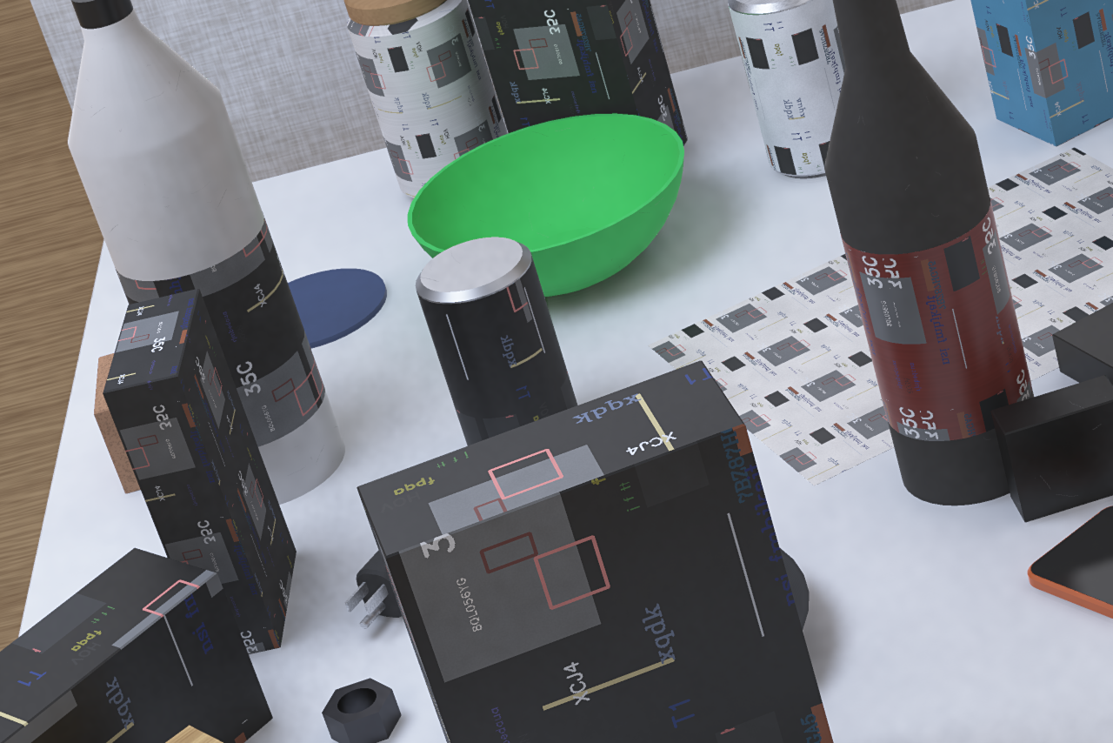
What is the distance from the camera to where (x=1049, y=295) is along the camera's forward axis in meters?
1.74

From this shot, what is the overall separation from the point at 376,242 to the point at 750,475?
0.77m

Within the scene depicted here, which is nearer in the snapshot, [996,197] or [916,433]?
[916,433]

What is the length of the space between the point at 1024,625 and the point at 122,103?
1.825 ft

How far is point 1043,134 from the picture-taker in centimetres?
189.4

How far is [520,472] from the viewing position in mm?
1294

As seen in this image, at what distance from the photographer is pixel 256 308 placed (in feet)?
5.63

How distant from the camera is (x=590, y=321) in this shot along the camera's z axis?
6.082 feet

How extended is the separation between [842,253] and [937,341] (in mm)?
318

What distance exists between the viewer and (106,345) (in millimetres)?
2000

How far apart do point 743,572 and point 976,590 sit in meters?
0.24

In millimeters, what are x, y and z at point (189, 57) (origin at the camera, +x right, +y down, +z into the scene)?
(-258, -221, 2176)

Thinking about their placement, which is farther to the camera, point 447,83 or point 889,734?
point 447,83

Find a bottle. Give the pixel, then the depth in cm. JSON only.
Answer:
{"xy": [196, 230], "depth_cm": 168.1}

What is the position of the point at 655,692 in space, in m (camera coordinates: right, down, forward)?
(0.042, 0.138, 1.326)

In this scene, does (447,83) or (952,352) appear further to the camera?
(447,83)

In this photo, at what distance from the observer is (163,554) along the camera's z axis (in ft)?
5.75

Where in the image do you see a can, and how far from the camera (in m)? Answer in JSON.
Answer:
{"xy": [494, 337], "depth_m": 1.670}

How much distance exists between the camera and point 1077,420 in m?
1.53
